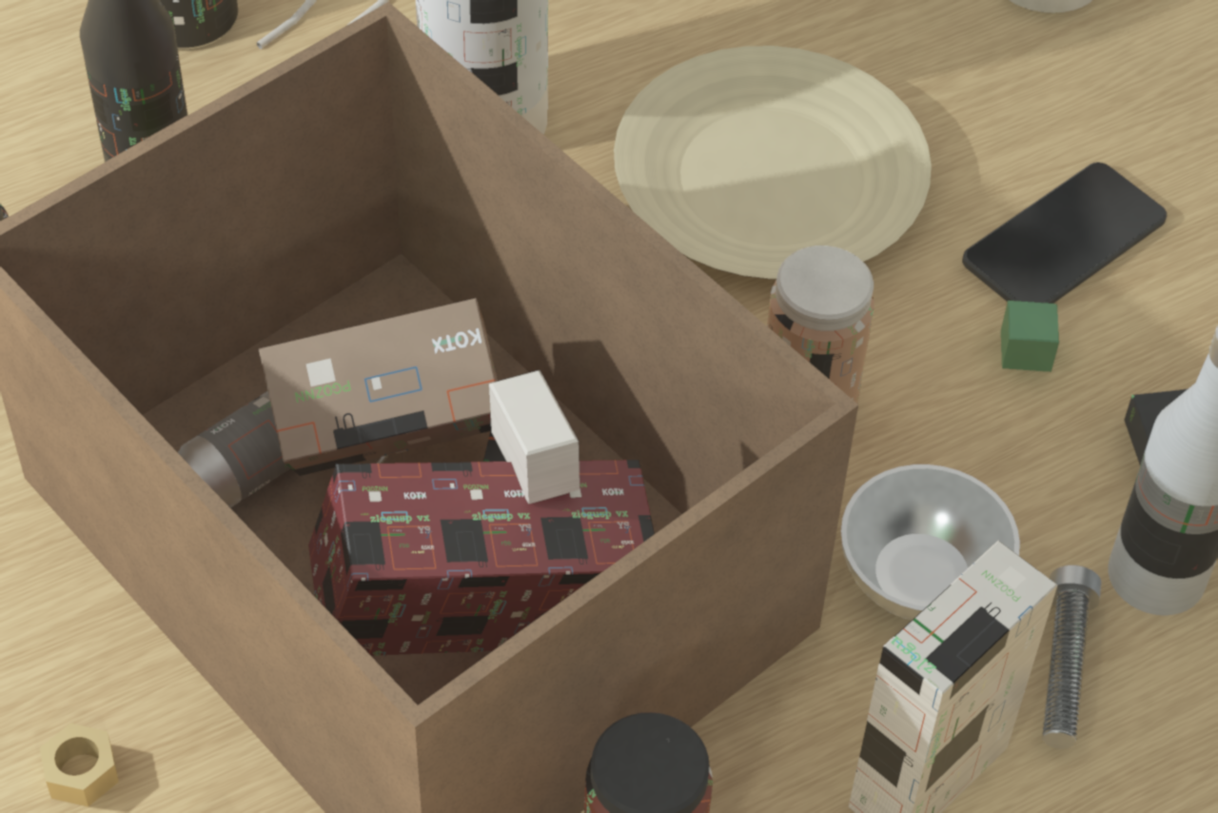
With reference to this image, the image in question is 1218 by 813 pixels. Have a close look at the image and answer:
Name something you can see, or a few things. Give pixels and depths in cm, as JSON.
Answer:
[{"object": "cube", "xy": [1030, 336], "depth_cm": 157.8}, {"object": "box", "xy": [952, 687], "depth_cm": 125.8}]

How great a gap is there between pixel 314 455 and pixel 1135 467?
1.705 ft

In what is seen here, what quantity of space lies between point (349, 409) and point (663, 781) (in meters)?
0.317

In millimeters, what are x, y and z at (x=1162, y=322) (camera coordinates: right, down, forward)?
(366, -56, 1630)

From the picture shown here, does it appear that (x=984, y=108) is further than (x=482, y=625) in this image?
Yes

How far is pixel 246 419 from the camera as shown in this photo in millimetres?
1499

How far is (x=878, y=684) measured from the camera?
50.96 inches

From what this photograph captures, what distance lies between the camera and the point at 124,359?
1.509 meters

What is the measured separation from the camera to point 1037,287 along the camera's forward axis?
163.5cm

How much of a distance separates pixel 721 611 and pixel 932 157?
0.489m

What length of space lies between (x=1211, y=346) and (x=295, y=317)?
59.8cm

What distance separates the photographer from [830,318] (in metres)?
1.467

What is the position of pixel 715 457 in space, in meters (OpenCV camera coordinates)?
(0.062, 0.030, 1.447)

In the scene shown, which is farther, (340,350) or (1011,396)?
(1011,396)

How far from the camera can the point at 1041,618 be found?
4.300ft

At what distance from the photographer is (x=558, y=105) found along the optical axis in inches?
68.40

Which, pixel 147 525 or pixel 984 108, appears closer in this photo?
pixel 147 525

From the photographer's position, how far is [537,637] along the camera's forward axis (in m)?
1.211
